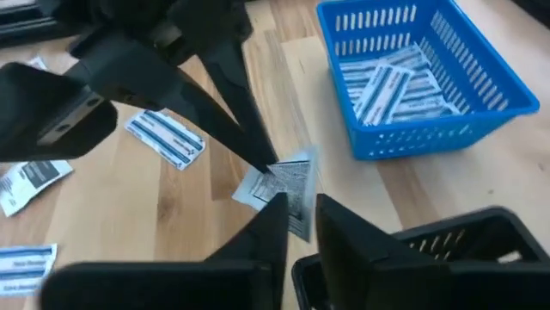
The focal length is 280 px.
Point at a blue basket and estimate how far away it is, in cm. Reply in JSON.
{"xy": [369, 27], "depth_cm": 26.9}
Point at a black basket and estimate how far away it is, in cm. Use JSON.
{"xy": [485, 235], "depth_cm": 13.9}
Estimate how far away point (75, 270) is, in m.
0.035
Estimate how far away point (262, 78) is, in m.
0.290
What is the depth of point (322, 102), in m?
0.263
